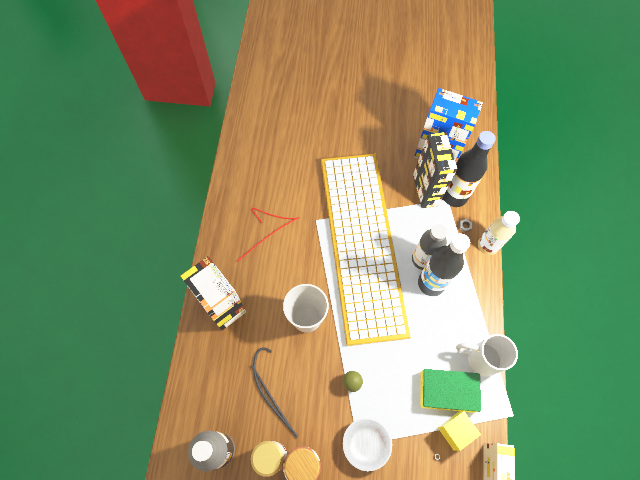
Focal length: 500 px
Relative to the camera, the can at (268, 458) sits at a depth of 806 mm.
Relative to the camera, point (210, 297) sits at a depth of 890 mm.
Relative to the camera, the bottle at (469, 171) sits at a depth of 993 mm.
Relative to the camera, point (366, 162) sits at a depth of 1154 mm.
